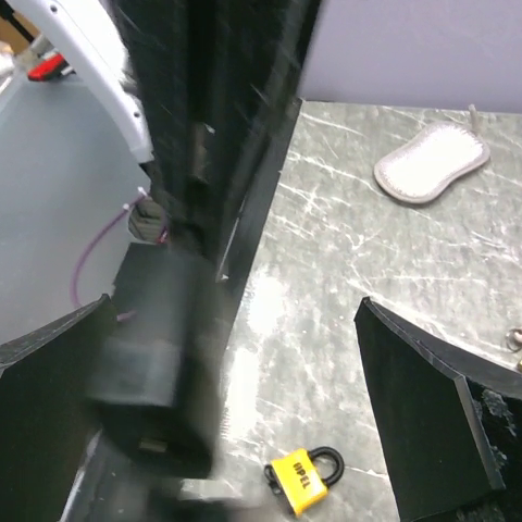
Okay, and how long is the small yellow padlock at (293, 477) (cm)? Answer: Probably 6.7 centimetres.
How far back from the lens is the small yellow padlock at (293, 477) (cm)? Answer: Roughly 37.6 centimetres.
